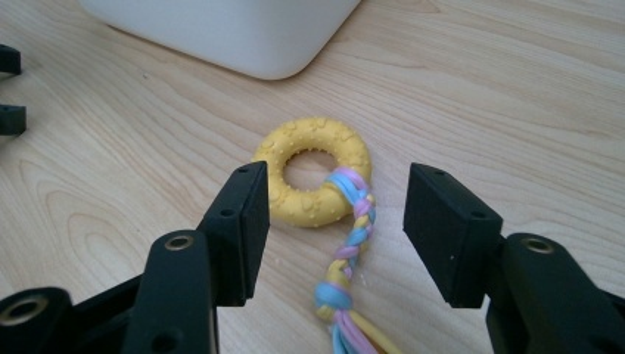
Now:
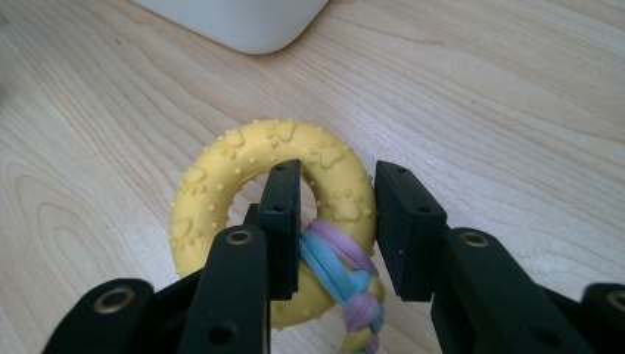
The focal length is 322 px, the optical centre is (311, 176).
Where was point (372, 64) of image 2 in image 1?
[370, 84]
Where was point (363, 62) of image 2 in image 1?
[362, 83]
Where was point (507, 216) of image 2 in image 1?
[498, 193]
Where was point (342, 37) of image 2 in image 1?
[343, 66]
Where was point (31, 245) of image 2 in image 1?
[61, 252]
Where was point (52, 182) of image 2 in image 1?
[82, 195]
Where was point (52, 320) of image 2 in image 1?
hidden
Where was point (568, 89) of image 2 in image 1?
[529, 95]
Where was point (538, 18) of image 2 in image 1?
[498, 47]
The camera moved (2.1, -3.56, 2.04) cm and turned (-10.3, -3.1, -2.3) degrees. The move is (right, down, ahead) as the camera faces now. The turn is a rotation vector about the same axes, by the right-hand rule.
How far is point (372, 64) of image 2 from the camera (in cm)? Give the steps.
Same point in image 1: (370, 84)
Lens distortion: small
Corrected for the turn = (370, 84) rotated by (10.3, 3.1, 2.3) degrees = (398, 19)
Shift in y = 19 - 64 = -45 px
Pixels from centre = 19 - 176 = -157 px
Depth = (focal length * move down - pixels from centre * move ahead) / shift = (322 * (-3.56) - (-157) * 2.04) / (-45) = (-1146.32 - (-320.28)) / (-45) = -826.04 / (-45) = 18.4 cm
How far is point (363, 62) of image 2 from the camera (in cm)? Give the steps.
Same point in image 1: (362, 83)
Lens distortion: small
Corrected for the turn = (362, 83) rotated by (10.3, 3.1, 2.3) degrees = (390, 17)
Shift in y = 17 - 62 = -45 px
Pixels from centre = 17 - 176 = -159 px
Depth = (focal length * move down - pixels from centre * move ahead) / shift = (322 * (-3.56) - (-159) * 2.04) / (-45) = (-1146.32 - (-324.36)) / (-45) = -821.96 / (-45) = 18.3 cm
